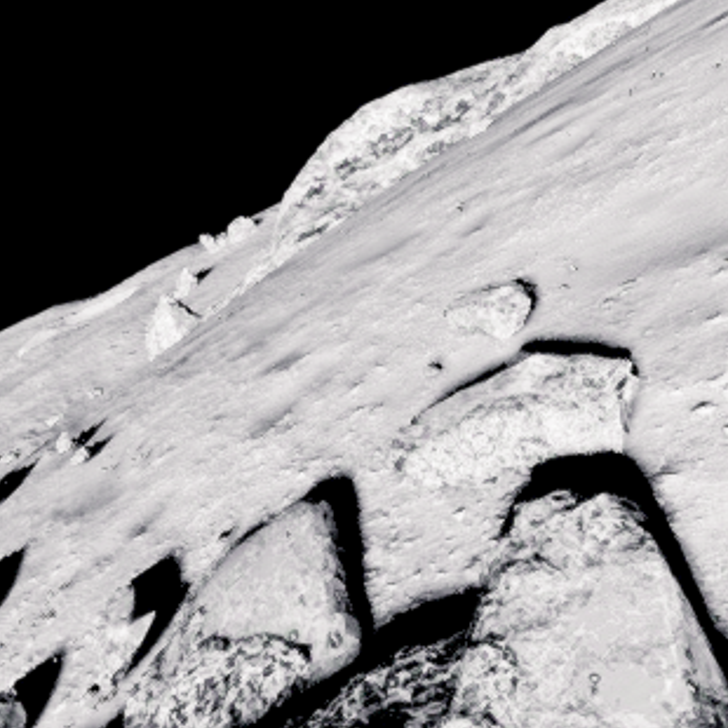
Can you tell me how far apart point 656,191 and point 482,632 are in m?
4.25

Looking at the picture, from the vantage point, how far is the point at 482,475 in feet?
13.6

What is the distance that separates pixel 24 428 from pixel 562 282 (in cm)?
6384

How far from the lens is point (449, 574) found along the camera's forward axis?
13.0ft

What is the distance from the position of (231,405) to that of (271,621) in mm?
3635

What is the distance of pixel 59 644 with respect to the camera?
5545mm

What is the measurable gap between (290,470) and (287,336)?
2.66 meters

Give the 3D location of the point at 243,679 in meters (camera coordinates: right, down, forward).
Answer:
(-0.59, 1.44, 3.69)

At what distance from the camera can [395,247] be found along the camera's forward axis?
8541 millimetres

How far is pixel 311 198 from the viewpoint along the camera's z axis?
1598 cm

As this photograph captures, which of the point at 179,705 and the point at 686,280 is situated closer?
the point at 179,705

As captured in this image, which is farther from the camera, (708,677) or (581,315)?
(581,315)

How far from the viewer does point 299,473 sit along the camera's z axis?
18.3 ft

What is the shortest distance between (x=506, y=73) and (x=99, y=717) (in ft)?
45.4

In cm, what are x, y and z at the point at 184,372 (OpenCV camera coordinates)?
(-232, 7, 948)

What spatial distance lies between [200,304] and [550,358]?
6814cm

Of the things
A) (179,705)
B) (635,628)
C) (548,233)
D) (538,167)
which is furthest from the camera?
(538,167)

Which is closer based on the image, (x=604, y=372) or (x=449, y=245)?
(x=604, y=372)

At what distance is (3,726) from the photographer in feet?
15.6

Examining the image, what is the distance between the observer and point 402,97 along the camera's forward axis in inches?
634

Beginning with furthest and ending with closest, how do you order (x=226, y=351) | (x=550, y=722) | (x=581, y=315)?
(x=226, y=351), (x=581, y=315), (x=550, y=722)

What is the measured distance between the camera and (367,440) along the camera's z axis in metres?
5.40

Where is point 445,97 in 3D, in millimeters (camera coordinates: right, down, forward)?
(1720, -5825, 15964)
